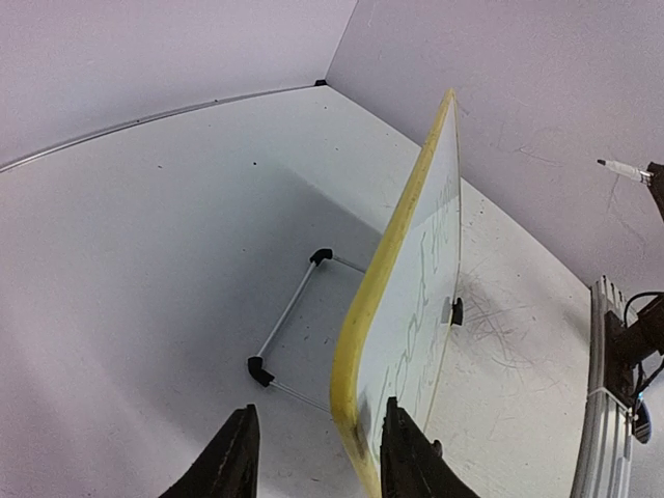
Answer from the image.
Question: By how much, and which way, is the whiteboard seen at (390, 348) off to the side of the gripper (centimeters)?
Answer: 2.1 centimeters to the right.

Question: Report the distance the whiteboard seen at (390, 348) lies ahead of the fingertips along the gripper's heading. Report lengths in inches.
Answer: 0.8 inches.

